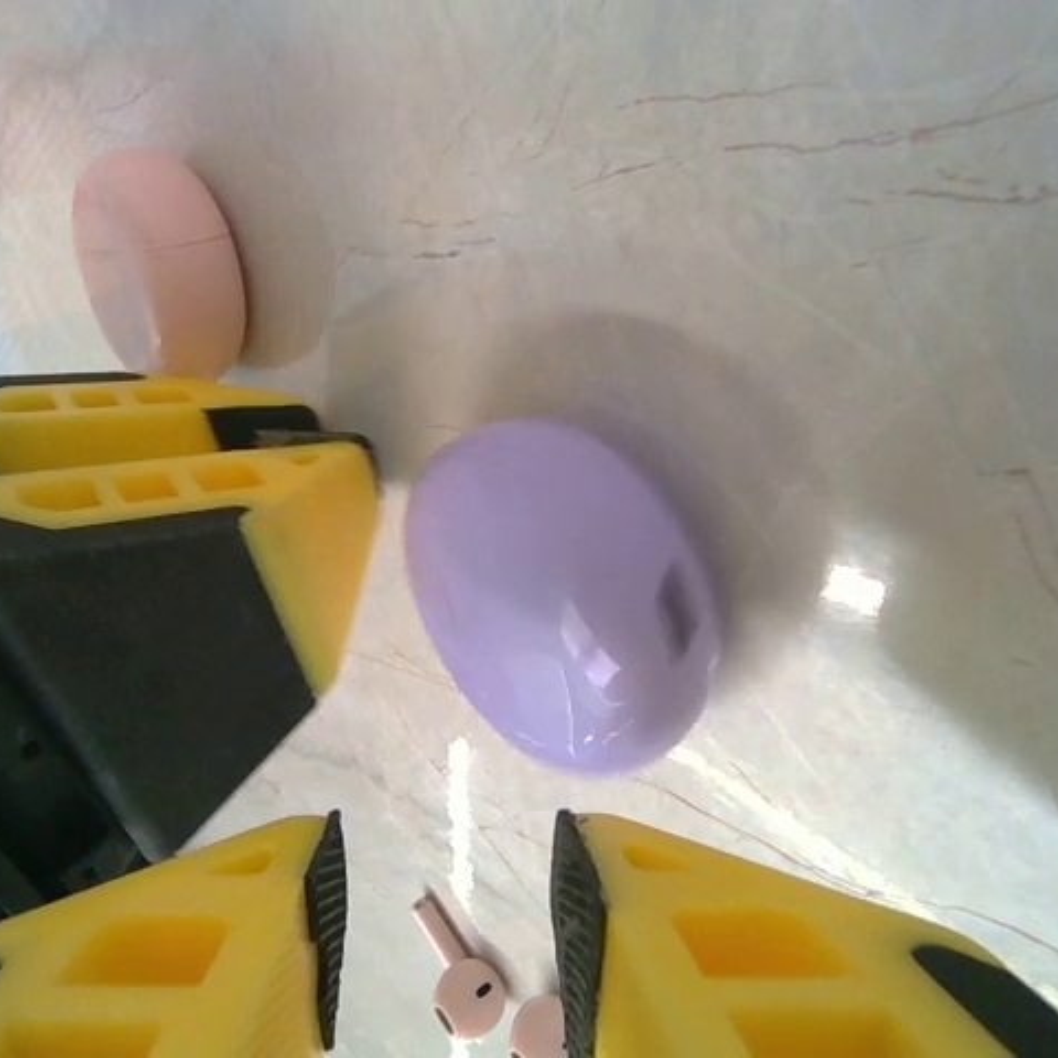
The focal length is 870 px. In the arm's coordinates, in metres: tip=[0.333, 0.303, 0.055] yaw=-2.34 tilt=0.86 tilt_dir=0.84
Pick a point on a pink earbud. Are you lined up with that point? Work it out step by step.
Pink earbud: pixel (466, 981)
Going straight down, the gripper lands at: (600, 750)
Gap right in the image: about -0.042 m
Gap up in the image: about -0.106 m
Image right, in the arm's axes = (cos(yaw), sin(yaw)) = (cos(-2.34), sin(-2.34)) = (-0.696, -0.718)
Image up, in the arm's axes = (-sin(yaw), cos(yaw)) = (0.718, -0.696)
Move = gap right * image right + gap up * image up = -0.042 * (-0.696, -0.718) + (-0.106) * (0.718, -0.696) = (-0.047, 0.104) m
Target = tip + move = (0.333, 0.303) + (-0.047, 0.104) = (0.286, 0.407) m
Distance to move = sqrt((-0.047)^2 + 0.104^2) = 0.114 m
Lined up (within 0.02 m)? 0.114 >= 0.02, so no
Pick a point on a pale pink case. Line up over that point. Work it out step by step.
Pale pink case: pixel (157, 265)
Going straight down, the gripper lands at: (600, 750)
Gap right in the image: about -0.112 m
Gap up in the image: about 0.044 m
Image right, in the arm's axes = (cos(yaw), sin(yaw)) = (cos(-2.34), sin(-2.34)) = (-0.696, -0.718)
Image up, in the arm's axes = (-sin(yaw), cos(yaw)) = (0.718, -0.696)
Move = gap right * image right + gap up * image up = -0.112 * (-0.696, -0.718) + 0.044 * (0.718, -0.696) = (0.110, 0.050) m
Target = tip + move = (0.333, 0.303) + (0.110, 0.050) = (0.443, 0.353) m
Distance to move = sqrt(0.110^2 + 0.050^2) = 0.121 m
Already lined up (within 0.02 m)? 0.121 >= 0.02, so no
